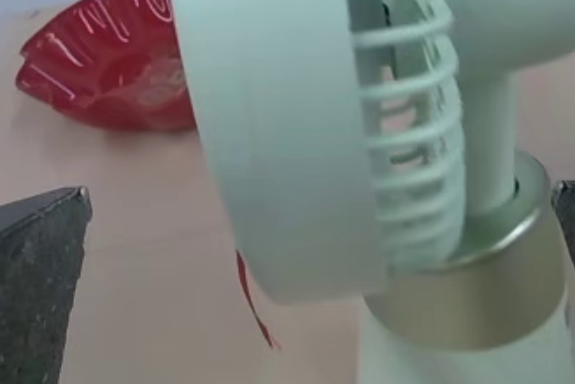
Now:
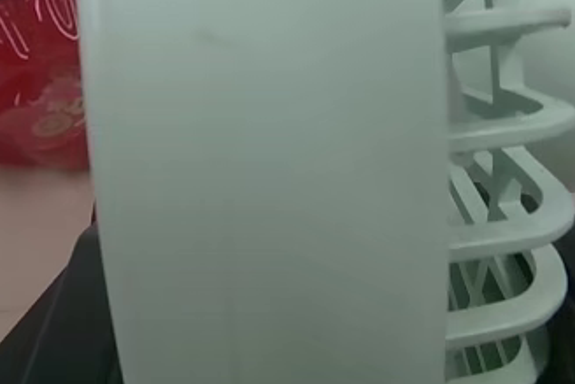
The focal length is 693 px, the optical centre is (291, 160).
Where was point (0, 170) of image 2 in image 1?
[115, 136]
